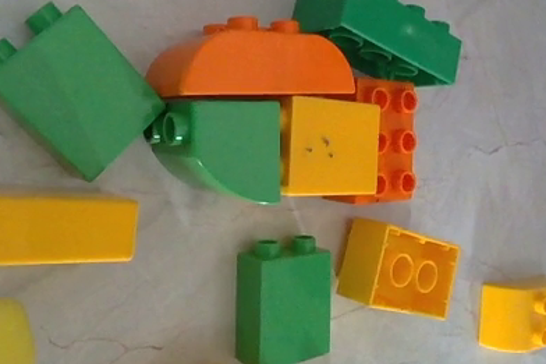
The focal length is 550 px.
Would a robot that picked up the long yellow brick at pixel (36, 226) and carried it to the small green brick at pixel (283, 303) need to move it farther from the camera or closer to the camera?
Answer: farther
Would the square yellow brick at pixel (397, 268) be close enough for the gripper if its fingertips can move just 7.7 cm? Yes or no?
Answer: No.
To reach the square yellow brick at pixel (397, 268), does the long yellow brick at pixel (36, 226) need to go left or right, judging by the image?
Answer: right
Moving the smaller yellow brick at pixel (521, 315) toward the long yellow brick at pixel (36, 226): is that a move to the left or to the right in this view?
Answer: left
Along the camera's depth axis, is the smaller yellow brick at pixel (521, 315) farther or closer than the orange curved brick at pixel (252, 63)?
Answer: farther
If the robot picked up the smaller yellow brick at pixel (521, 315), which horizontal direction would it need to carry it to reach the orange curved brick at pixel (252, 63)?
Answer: left
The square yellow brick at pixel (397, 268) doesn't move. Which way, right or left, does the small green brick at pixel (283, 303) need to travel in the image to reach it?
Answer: right
